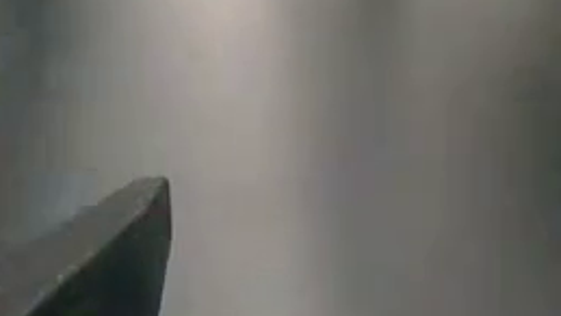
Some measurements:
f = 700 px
In camera coordinates, the spot at pixel (70, 308) has a depth of 7.4 cm.
Looking through the camera, the spot at pixel (384, 226) is about 26.5 cm away.
The distance from the camera to the spot at pixel (447, 31) comes out to 33.7 cm.
From the look of it, the spot at pixel (81, 224) is 8.9 cm from the camera.
The distance separating the spot at pixel (81, 224) and the spot at pixel (447, 31) is roughly 27.9 cm.
From the lens, the spot at pixel (53, 185) is about 27.1 cm away.
From the spot at pixel (384, 226) to the spot at pixel (477, 3) it is 15.0 cm.
The spot at pixel (53, 185) and the spot at pixel (24, 152) sit about 2.1 cm from each other.
